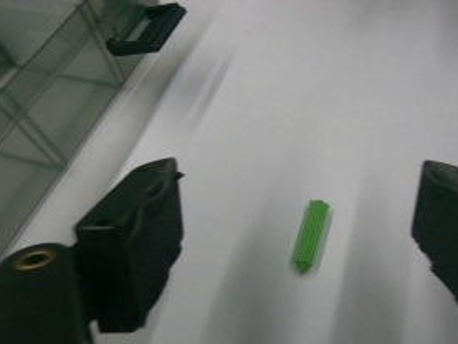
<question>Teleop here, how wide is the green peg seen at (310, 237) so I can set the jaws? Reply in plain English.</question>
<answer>The true width of the green peg seen at (310, 237) is 10 millimetres.</answer>
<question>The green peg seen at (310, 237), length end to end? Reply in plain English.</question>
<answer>The span of the green peg seen at (310, 237) along its longest direction is 27 millimetres.</answer>
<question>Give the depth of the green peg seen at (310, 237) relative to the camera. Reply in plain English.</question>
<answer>From the viewpoint of this photo, the green peg seen at (310, 237) is 123 millimetres away.</answer>
